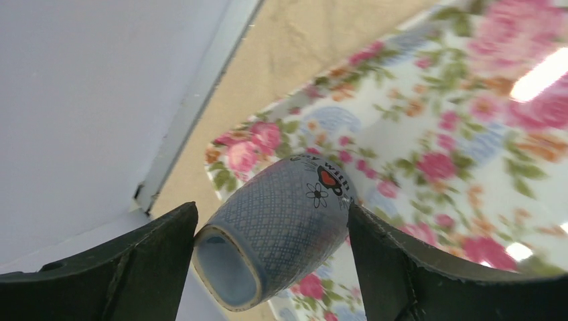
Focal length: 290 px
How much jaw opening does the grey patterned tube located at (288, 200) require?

Approx. 5.5 centimeters

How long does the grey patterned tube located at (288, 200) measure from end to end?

Approx. 9.8 centimeters

